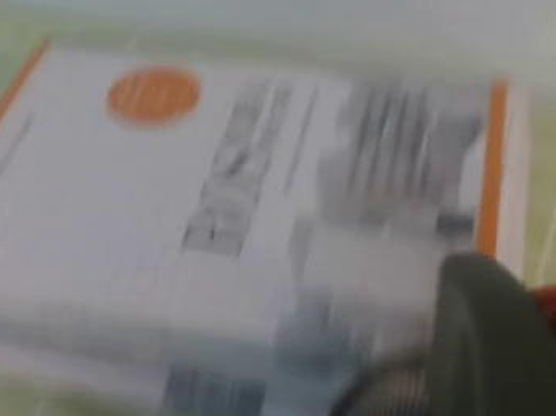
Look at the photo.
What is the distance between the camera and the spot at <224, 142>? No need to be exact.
In camera coordinates, the spot at <224, 142> has a depth of 49 centimetres.

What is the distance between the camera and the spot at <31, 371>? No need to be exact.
In camera coordinates, the spot at <31, 371> has a depth of 46 centimetres.

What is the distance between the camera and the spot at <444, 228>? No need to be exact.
In camera coordinates, the spot at <444, 228> has a depth of 44 centimetres.

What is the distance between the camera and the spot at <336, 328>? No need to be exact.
In camera coordinates, the spot at <336, 328> has a depth of 41 centimetres.

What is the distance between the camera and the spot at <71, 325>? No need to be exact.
In camera coordinates, the spot at <71, 325> has a depth of 43 centimetres.

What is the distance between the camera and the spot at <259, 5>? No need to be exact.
In camera coordinates, the spot at <259, 5> has a depth of 63 centimetres.

